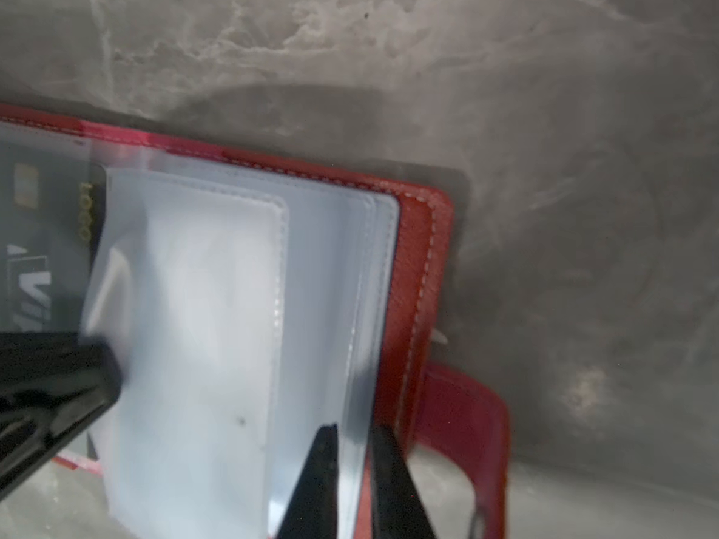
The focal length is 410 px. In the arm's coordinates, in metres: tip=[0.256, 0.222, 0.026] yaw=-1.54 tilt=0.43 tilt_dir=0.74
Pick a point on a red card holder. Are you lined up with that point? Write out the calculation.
Red card holder: at (439, 411)
Spot straight below the gripper: (361, 407)
Error right in the image ≈ 0.020 m
Error up in the image ≈ 0.005 m
Image right, in the arm's axes = (cos(yaw), sin(yaw)) = (cos(-1.54), sin(-1.54)) = (0.031, -1.000)
Image up, in the arm's axes = (-sin(yaw), cos(yaw)) = (1.000, 0.031)
Move = error right · image right + error up · image up = 0.020 · (0.031, -1.000) + 0.005 · (1.000, 0.031) = (0.006, -0.020) m
New position = tip + move = (0.256, 0.222) + (0.006, -0.020) = (0.262, 0.202) m
Length of the move = √(0.006² + (-0.020)²) = 0.021 m
Lined up (within 0.02 m)? 0.021 ≥ 0.02, so no
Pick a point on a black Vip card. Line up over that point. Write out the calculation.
Black Vip card: at (27, 193)
Spot straight below the gripper: (361, 407)
Error right in the image ≈ -0.101 m
Error up in the image ≈ 0.052 m
Image right, in the arm's axes = (cos(yaw), sin(yaw)) = (cos(-1.54), sin(-1.54)) = (0.031, -1.000)
Image up, in the arm's axes = (-sin(yaw), cos(yaw)) = (1.000, 0.031)
Move = error right · image right + error up · image up = -0.101 · (0.031, -1.000) + 0.052 · (1.000, 0.031) = (0.049, 0.103) m
New position = tip + move = (0.256, 0.222) + (0.049, 0.103) = (0.305, 0.325) m
Length of the move = √(0.049² + 0.103²) = 0.114 m
Lined up before the move (within 0.02 m)? 0.114 ≥ 0.02, so no
